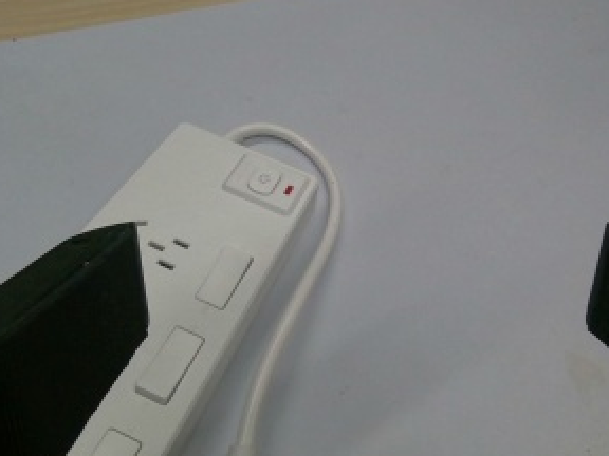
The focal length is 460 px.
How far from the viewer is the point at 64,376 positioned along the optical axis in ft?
0.232

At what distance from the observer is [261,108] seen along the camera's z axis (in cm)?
31.0

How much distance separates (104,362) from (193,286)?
127 mm

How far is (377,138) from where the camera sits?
306 millimetres

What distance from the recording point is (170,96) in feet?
1.010

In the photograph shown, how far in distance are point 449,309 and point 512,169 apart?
12.3 centimetres

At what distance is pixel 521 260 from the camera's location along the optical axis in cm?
26.2

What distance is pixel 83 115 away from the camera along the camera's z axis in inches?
11.46

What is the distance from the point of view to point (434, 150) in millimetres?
305

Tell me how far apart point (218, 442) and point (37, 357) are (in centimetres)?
14.7

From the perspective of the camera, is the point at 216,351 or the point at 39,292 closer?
the point at 39,292

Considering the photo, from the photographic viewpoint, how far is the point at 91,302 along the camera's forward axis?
7.7cm

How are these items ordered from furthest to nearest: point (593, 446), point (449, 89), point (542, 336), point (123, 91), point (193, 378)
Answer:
point (449, 89) → point (123, 91) → point (542, 336) → point (593, 446) → point (193, 378)

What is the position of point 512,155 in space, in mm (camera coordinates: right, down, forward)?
(146, -51, 311)

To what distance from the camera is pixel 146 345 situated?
19.0 cm

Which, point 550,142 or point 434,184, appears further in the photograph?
point 550,142

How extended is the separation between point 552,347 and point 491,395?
0.048m

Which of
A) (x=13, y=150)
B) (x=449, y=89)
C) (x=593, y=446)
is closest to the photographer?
(x=593, y=446)

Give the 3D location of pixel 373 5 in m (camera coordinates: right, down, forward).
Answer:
(0.060, -0.194, 0.398)

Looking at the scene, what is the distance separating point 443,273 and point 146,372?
158mm

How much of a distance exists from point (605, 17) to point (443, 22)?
0.192 m

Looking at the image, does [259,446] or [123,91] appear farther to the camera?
[123,91]

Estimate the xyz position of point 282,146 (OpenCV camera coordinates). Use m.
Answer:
(-0.013, -0.051, 0.291)
